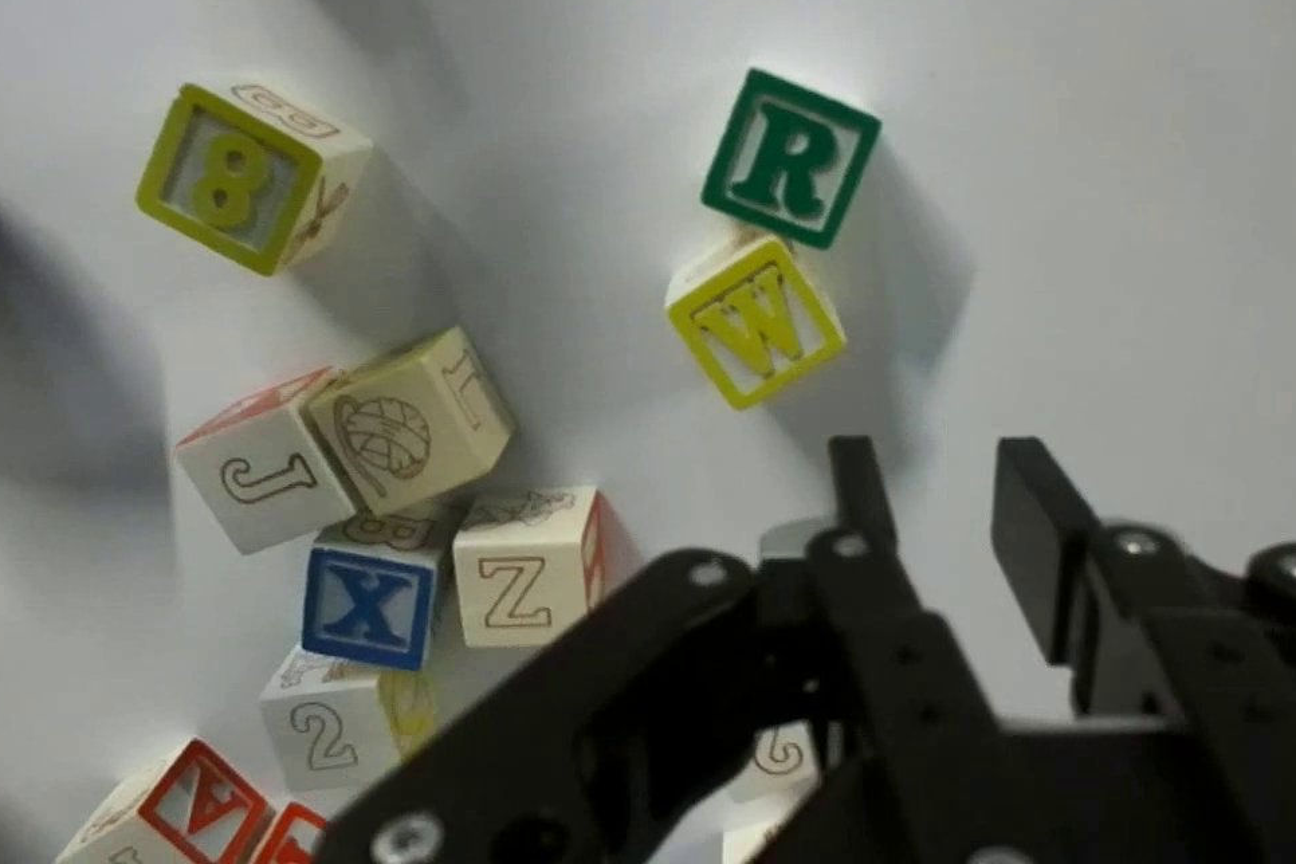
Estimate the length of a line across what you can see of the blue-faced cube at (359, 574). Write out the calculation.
Real size ≈ 3.2 cm
Edges: (309, 563), (443, 593)
Apparent size = √((443 − 309)² + (593 − 563)²) = 137 px
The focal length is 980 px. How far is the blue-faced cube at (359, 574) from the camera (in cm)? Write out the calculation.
Depth = focal length × real size / apparent size = 980 × 3.2 / 137 = 22.9 cm
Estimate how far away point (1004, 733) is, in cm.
8.8
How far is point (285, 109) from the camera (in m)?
0.220
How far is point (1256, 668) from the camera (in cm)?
9.5
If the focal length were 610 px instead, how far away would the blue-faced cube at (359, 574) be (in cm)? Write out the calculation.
Depth = focal length × real size / apparent size = 610 × 3.2 / 137 = 14.2 cm
